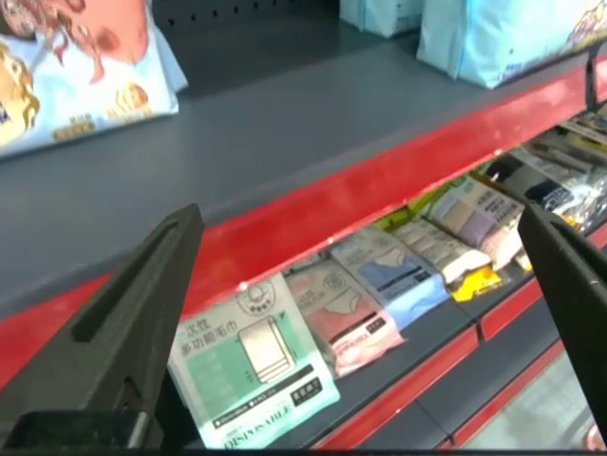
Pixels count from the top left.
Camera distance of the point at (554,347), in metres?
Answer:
Roughly 1.021 metres.
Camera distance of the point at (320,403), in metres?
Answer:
Roughly 0.555 metres.
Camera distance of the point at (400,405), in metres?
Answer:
Roughly 0.613 metres.
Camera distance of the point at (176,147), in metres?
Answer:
Roughly 0.287 metres.
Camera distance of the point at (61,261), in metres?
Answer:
Roughly 0.209 metres.
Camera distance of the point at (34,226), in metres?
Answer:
Roughly 0.234 metres.
